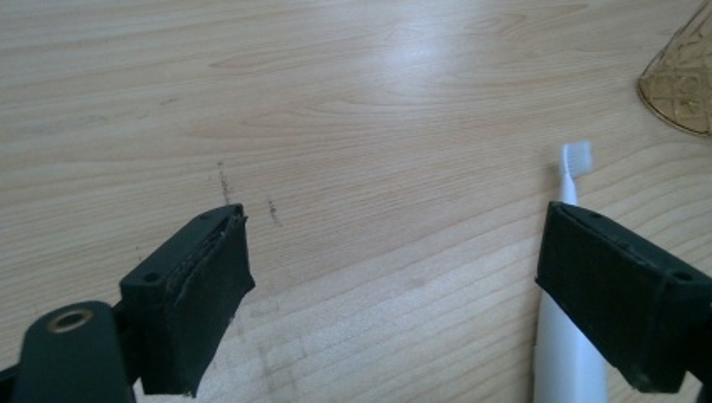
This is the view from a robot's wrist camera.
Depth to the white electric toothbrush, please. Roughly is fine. 14 cm
